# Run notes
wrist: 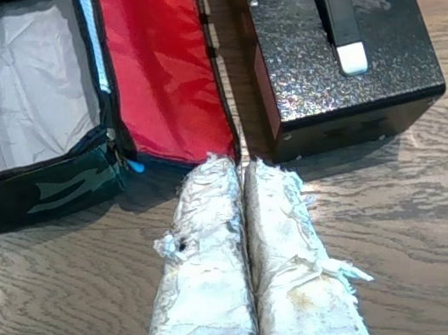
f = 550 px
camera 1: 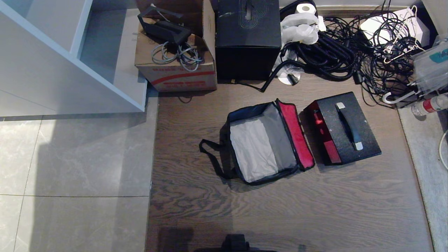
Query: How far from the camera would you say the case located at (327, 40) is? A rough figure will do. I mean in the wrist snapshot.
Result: about 21 inches
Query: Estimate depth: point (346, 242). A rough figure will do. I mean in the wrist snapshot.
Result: about 24 inches
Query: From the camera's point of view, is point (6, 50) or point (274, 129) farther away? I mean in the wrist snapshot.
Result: point (6, 50)
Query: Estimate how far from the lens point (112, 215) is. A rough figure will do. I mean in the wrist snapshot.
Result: about 24 inches
